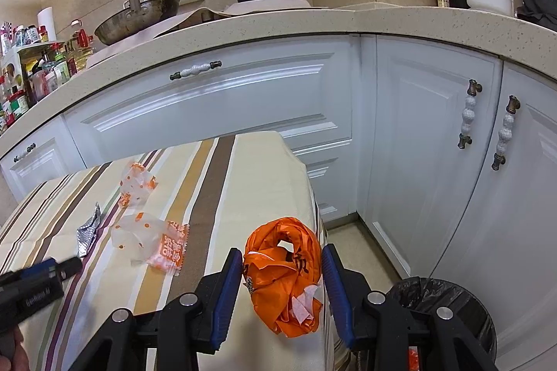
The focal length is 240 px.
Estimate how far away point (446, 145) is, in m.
0.363
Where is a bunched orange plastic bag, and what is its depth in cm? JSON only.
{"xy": [283, 276], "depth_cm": 10.2}
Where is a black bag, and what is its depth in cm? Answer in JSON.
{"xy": [453, 295], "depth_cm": 32.6}
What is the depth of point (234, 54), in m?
0.459
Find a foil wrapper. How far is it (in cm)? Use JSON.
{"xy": [88, 229], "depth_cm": 22.2}
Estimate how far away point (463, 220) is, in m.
0.361
